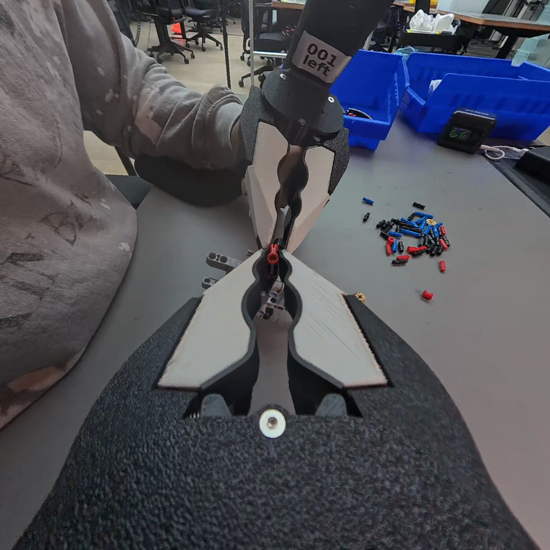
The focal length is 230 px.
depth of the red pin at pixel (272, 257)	5 inches
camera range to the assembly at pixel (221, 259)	6 inches
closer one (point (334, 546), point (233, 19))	point (334, 546)
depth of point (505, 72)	22 inches
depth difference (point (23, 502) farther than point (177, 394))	3 inches
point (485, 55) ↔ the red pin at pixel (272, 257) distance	228 inches
